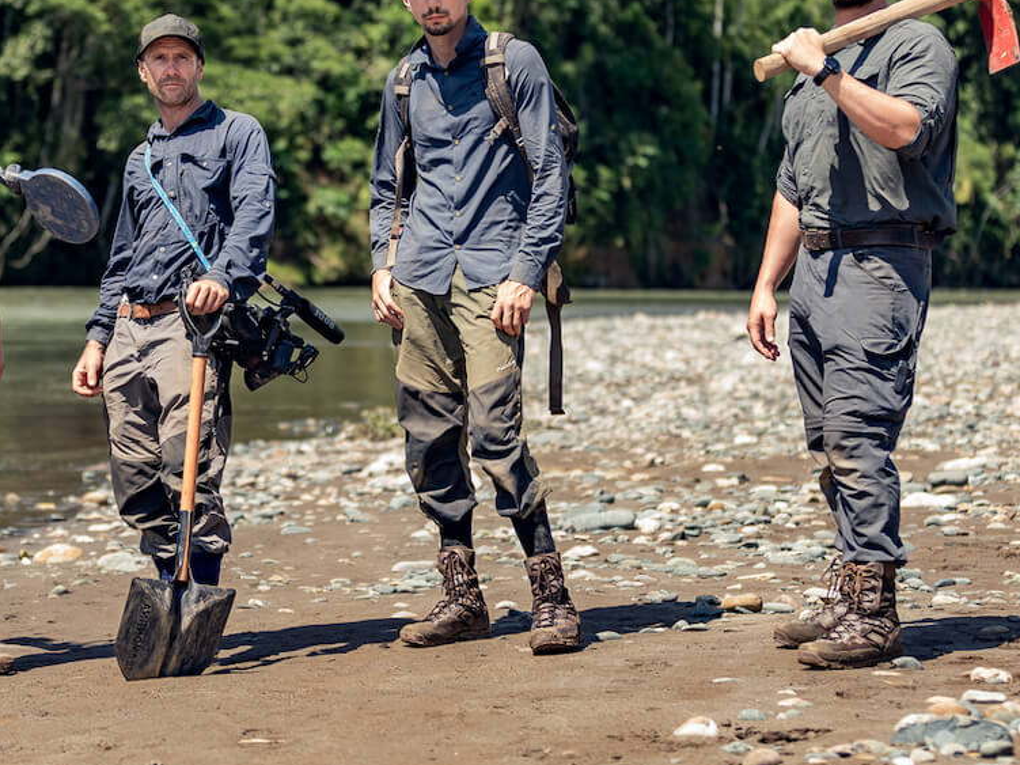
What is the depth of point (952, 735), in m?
4.262
